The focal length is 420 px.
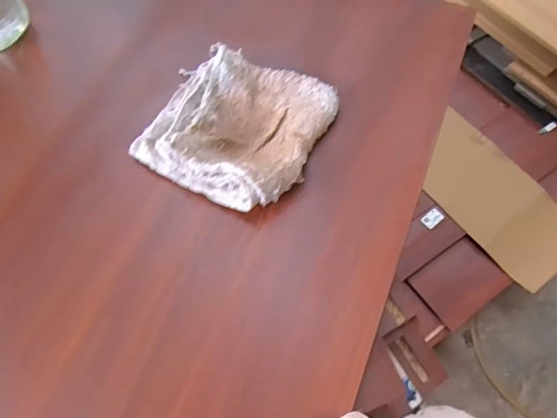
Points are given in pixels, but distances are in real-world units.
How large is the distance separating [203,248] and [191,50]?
0.816ft

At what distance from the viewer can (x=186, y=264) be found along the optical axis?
382mm

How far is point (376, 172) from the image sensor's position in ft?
1.35

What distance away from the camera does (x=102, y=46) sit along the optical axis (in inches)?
20.05

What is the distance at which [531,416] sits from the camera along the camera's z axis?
43.09 inches

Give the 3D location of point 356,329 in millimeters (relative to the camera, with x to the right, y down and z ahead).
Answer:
(65, 100, 351)

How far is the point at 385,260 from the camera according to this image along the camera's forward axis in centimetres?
37.7

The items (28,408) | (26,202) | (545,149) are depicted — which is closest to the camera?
(28,408)

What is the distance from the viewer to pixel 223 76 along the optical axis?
44.1 centimetres

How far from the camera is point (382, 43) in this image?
462 millimetres

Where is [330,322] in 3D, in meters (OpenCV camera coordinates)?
(0.044, 0.094, 0.353)

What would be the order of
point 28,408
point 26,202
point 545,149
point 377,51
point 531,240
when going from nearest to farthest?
point 28,408 < point 26,202 < point 377,51 < point 531,240 < point 545,149

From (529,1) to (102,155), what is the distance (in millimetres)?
1502

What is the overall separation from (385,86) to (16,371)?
425 millimetres

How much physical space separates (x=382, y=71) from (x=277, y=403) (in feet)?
1.11

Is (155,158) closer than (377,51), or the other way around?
(155,158)

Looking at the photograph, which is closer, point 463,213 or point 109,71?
point 109,71

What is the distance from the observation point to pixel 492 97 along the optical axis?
1381mm

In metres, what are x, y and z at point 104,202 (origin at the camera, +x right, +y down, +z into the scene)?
(-0.168, -0.006, 0.409)

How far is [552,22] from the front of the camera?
1341 mm

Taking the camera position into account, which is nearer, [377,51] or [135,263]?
[135,263]

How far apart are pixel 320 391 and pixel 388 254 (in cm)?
13.0

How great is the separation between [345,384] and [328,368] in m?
0.02
